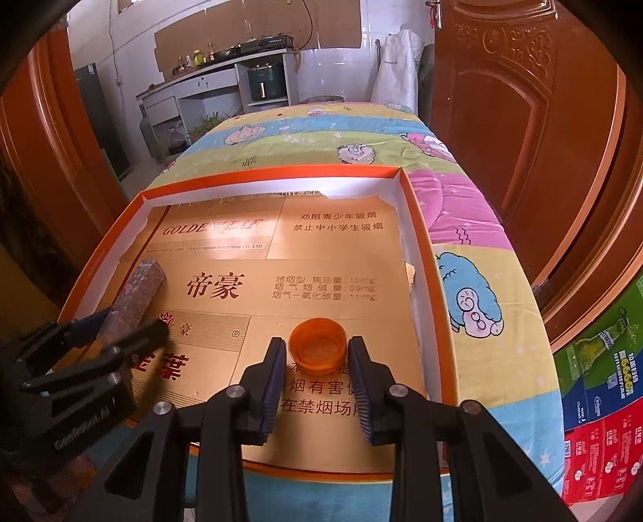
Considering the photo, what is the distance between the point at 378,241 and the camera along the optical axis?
0.18 m

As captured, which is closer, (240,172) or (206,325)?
(206,325)

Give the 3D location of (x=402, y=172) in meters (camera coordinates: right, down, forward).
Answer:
(0.073, -0.094, 0.193)

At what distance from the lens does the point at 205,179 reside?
22.3 centimetres

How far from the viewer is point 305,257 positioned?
17.9 cm

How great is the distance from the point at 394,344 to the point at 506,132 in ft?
2.20

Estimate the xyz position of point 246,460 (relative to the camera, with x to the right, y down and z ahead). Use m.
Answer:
(-0.036, 0.090, 0.095)

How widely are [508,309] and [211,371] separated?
20.6cm

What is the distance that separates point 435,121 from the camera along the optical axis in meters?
0.80

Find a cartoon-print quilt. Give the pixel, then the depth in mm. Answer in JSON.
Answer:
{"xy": [474, 296], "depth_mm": 152}

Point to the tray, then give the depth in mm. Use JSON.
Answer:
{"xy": [426, 260], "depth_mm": 141}

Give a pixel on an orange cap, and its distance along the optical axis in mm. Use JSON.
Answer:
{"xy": [318, 349], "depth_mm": 121}

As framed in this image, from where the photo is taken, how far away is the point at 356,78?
1.46m

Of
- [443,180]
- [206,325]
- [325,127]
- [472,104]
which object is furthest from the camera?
[472,104]

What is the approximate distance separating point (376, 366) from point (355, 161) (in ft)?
0.86

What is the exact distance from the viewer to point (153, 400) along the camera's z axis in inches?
4.35

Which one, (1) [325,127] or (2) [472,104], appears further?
(2) [472,104]

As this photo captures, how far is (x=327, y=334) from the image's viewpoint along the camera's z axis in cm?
12.1

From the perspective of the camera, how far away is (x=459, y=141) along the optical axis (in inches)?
26.26

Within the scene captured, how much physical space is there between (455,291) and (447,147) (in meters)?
0.90

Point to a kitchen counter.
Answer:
(209, 81)
